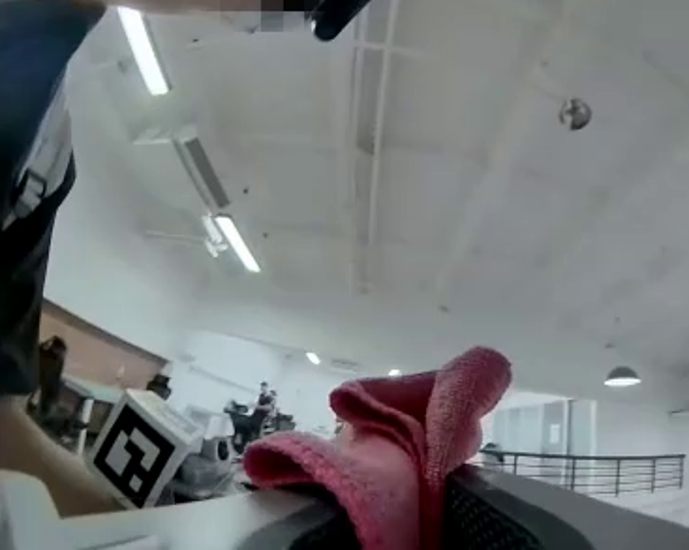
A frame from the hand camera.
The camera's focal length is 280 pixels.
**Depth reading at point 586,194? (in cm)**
212 cm.

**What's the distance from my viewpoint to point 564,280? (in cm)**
303 cm.

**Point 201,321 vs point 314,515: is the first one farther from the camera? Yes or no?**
Yes.

